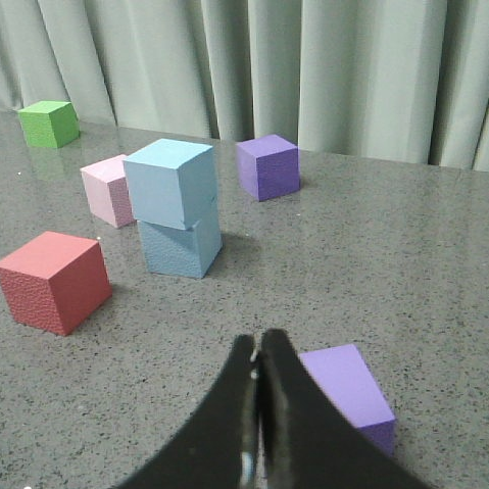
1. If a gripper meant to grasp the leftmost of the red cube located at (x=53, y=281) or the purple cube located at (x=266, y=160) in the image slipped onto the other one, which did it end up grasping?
the purple cube
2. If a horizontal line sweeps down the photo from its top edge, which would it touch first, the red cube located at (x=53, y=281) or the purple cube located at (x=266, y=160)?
the purple cube
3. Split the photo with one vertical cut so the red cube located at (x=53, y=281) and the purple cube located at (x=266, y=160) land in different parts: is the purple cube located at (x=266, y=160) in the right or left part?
right
